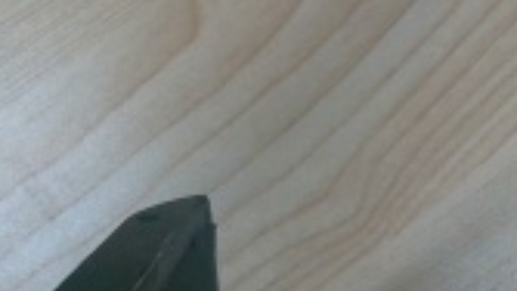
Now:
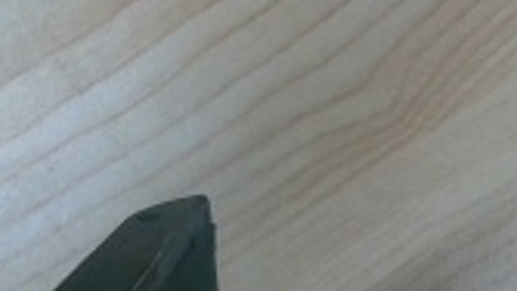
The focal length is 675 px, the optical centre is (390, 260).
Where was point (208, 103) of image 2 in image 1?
hidden
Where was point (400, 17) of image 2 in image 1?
[361, 121]
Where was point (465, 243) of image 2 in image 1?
out of view
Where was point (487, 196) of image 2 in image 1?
out of view
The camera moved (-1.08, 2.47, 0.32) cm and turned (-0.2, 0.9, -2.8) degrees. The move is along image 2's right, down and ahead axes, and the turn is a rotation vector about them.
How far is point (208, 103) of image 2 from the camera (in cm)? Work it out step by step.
Match in image 1: hidden, so can't triangulate
Estimated depth ≈ 15.8 cm
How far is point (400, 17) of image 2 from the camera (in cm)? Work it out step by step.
Match in image 1: (361, 121)
Lens distortion: small
Corrected for the turn = (361, 121) rotated by (0.2, -0.9, 2.8) degrees = (357, 117)
Parallax in y = 117 − 17 = 100 px
Pixels from centre = 117 − 260 = -143 px
Depth = (focal length × move down − pixels from centre × move ahead) ÷ parallax = (675 × 2.47 − (-143) × 0.32) ÷ 100 = (1667.25 − (-45.76)) ÷ 100 = 1713.01 ÷ 100 = 17.1 cm
